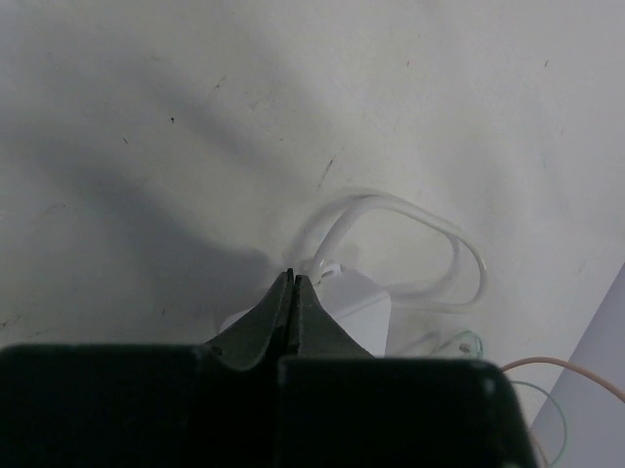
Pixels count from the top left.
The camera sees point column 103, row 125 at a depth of 11.7 centimeters.
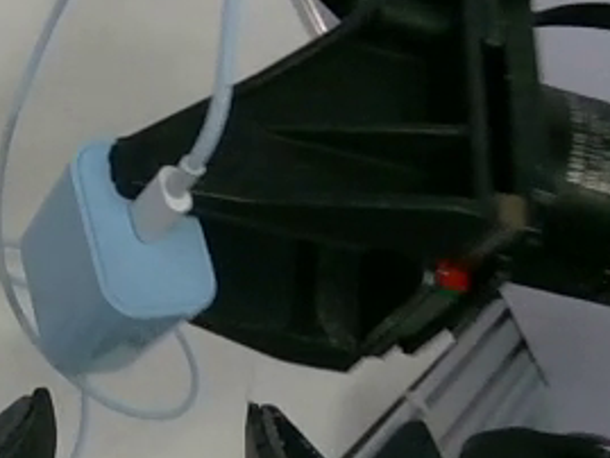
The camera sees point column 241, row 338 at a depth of 24.5 centimeters.
